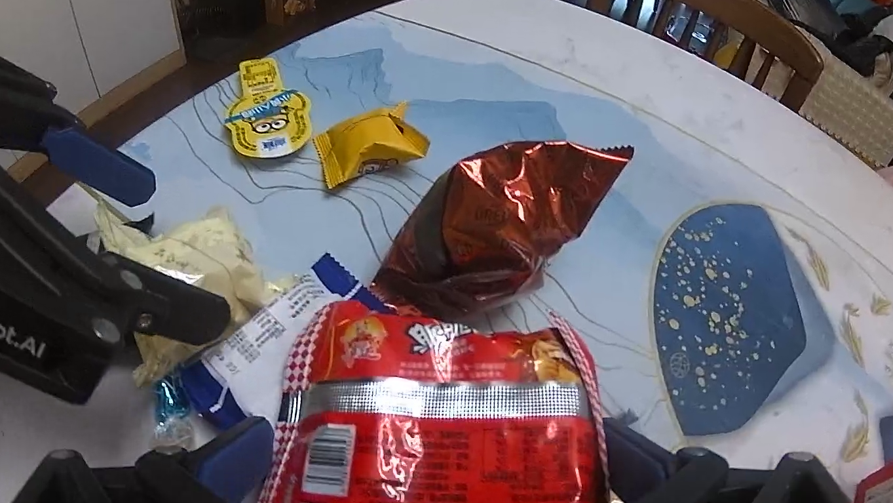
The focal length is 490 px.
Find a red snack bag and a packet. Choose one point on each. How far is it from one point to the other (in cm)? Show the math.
Red snack bag: pixel (428, 437), depth ≈ 11.5 cm
Packet: pixel (373, 141), depth ≈ 23.1 cm
Difference in the image plane ≈ 11.7 cm
Depth difference = 23.1 - 11.5 = 11.6 cm
Straight-line distance = sqrt(difference in the image plane^2 + depth difference^2) = sqrt(11.7^2 + 11.6^2) = 16.5 cm
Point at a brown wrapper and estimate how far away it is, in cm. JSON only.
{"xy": [478, 242], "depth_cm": 15.5}
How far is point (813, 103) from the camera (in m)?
1.25
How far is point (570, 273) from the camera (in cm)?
22.5
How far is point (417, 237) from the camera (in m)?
0.17
